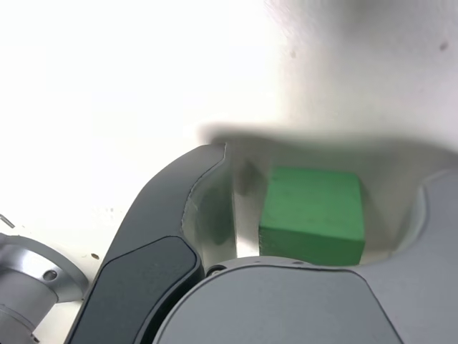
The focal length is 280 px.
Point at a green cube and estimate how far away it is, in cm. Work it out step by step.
Position in the image: (312, 222)
Endpoints: (262, 212), (363, 221)
Apparent size = sqrt((363 - 262)^2 + (221 - 212)^2) = 101 px
Actual size: about 3.9 cm
Depth = focal length * actual size / apparent size = 280 * 3.9 / 101 = 10.8 cm
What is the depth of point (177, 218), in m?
0.080
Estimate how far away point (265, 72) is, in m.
0.112
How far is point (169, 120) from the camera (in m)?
0.141
